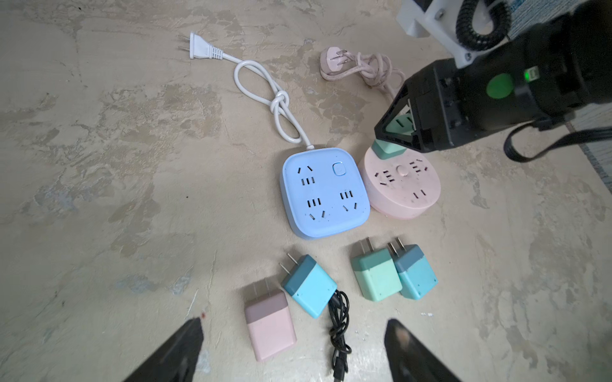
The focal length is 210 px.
If you removed whichever of the pink charger at (269, 327) or the socket is further right in the image, which would remain?
the pink charger
Viewing this photo upside down, on which side of the pink charger at (269, 327) does the green charger at (372, 279) appear: right or left?
left
